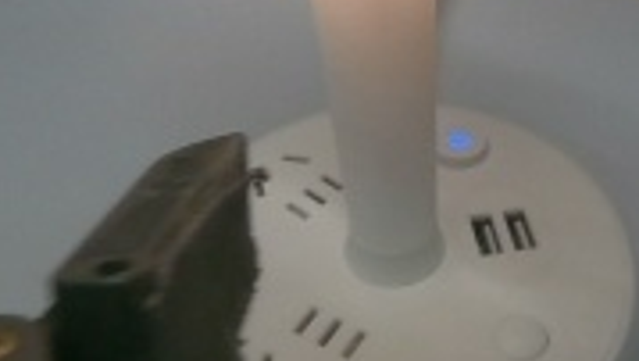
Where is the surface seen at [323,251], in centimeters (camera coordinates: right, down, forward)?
(0.2, 1.7, 19.0)

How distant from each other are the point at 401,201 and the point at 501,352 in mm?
39

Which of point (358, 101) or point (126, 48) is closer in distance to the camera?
point (358, 101)

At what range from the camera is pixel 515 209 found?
0.19 metres

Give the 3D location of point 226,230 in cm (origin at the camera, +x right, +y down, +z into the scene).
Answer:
(-1.0, 0.5, 8.8)

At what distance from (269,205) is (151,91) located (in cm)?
10.9

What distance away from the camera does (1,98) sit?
29.8 centimetres

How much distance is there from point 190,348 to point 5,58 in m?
0.27

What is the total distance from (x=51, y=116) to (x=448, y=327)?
17.9cm

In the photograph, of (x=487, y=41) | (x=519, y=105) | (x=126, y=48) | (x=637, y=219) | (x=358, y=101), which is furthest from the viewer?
(x=126, y=48)

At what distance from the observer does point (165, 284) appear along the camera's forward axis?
0.236 feet

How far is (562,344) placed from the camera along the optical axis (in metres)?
0.16

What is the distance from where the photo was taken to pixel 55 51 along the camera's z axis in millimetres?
316

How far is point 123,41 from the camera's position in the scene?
317 mm

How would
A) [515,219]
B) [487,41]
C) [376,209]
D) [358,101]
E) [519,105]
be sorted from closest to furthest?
[358,101], [376,209], [515,219], [519,105], [487,41]

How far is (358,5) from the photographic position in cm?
12.9

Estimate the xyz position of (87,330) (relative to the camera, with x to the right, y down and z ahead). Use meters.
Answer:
(-0.020, 0.013, 0.071)

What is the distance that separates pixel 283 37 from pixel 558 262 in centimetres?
16.6

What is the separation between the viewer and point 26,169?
0.27 m

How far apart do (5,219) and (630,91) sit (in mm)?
210

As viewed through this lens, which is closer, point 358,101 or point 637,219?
point 358,101

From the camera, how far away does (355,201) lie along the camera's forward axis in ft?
0.55

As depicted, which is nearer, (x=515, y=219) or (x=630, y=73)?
(x=515, y=219)
